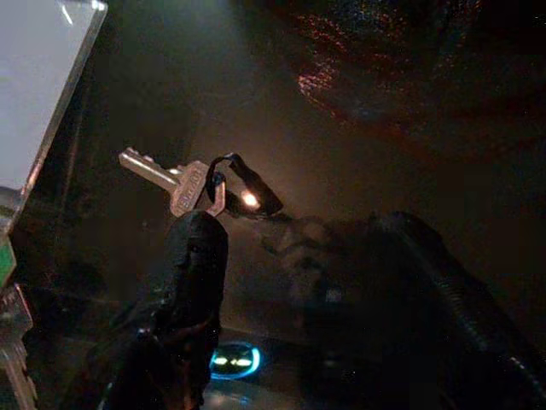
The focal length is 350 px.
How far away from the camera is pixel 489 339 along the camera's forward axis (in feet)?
0.20

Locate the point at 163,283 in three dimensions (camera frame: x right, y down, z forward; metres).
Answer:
(-0.021, 0.016, 0.068)

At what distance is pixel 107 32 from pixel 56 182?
0.07 m

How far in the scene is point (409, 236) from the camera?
0.08m

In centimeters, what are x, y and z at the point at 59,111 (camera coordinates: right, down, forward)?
(-8.6, -3.6, 13.9)

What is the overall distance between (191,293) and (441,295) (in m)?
0.05

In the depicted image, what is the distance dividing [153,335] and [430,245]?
0.208 ft

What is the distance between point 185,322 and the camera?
65mm

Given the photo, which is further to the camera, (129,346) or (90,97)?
(90,97)

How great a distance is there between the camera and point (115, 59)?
146mm

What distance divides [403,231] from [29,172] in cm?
13.9

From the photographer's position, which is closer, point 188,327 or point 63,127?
point 188,327

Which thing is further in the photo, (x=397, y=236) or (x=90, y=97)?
(x=90, y=97)

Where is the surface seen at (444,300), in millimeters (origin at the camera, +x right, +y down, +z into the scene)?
(35, 20, 69)

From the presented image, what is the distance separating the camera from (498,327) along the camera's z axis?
0.06 metres

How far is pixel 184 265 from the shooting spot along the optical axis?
2.83 inches

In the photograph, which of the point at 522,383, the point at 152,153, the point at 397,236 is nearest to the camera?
the point at 522,383

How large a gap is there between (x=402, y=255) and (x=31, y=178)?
140 millimetres

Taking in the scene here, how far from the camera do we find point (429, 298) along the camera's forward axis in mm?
73

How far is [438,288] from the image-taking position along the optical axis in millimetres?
71

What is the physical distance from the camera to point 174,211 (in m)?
0.12

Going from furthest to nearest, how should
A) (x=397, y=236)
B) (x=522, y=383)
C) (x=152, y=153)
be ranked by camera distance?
(x=152, y=153) → (x=397, y=236) → (x=522, y=383)

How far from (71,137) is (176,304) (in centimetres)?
11.3
